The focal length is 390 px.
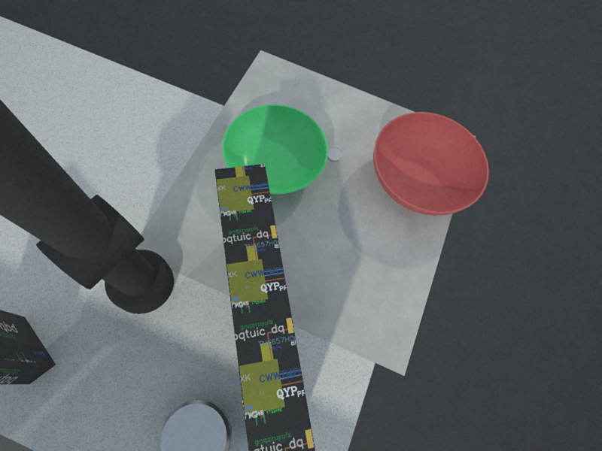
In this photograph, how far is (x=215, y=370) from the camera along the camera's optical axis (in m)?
0.524

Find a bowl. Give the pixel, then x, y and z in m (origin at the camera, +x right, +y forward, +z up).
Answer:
(430,164), at (0.226, 0.678, 0.107)

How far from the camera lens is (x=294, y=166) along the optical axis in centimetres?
65.2

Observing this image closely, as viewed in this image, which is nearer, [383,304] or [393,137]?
[383,304]

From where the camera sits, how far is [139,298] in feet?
1.697

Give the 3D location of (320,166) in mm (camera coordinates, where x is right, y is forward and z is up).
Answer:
(32, 620, 94)

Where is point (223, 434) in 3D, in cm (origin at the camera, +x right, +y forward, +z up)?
(-9.4, 46.6, -25.2)

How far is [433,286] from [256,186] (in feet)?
3.323

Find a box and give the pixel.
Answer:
[262,315]

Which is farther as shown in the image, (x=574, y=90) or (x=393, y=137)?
(x=574, y=90)

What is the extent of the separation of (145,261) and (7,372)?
0.609 ft

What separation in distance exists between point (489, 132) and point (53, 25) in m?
1.784

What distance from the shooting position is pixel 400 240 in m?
0.622

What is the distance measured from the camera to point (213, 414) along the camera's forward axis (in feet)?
1.552

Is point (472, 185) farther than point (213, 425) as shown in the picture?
Yes

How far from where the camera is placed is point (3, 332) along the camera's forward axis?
1.461ft

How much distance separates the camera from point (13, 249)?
56.2 centimetres

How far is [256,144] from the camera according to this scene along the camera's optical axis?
661 mm

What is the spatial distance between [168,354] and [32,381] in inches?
6.66

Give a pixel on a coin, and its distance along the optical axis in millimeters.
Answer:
[334,154], 670 millimeters
